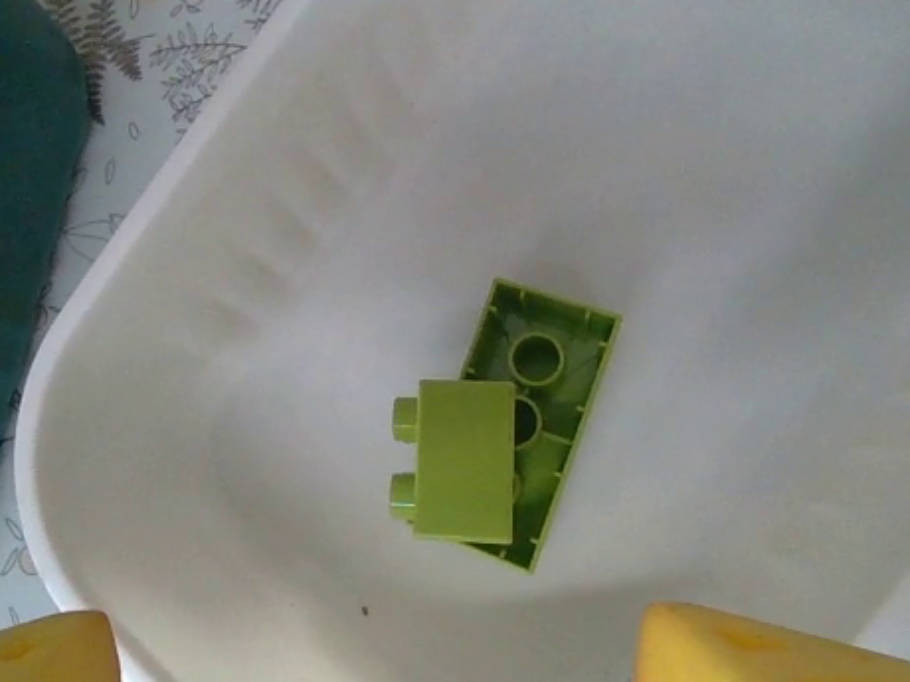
At full length, the small green lego at (455,497) measures close to 31 mm.
Between the white bin and the small green lego at (455,497), the more distant from the lens is the white bin.
The width of the small green lego at (455,497) is 19 mm.
